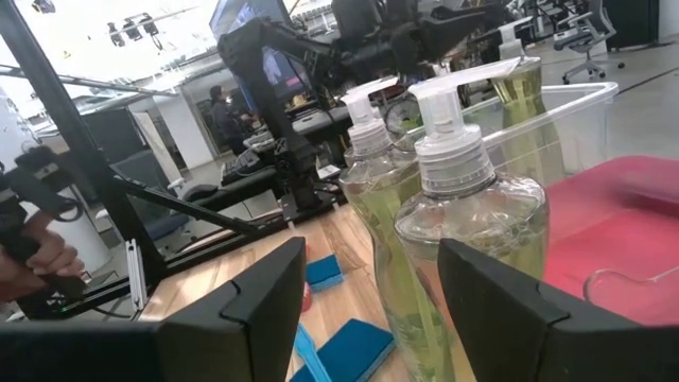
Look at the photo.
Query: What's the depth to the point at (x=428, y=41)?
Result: Looks like 43.0 centimetres.
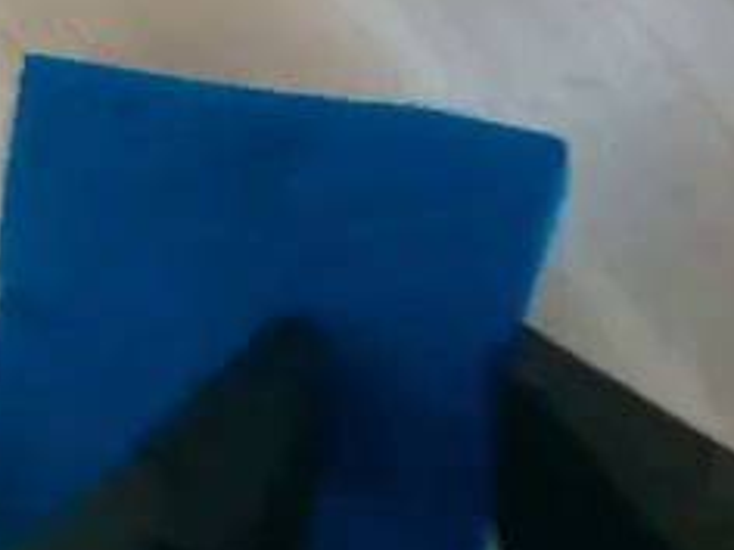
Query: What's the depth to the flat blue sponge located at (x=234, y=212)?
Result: Looks like 10.3 centimetres.
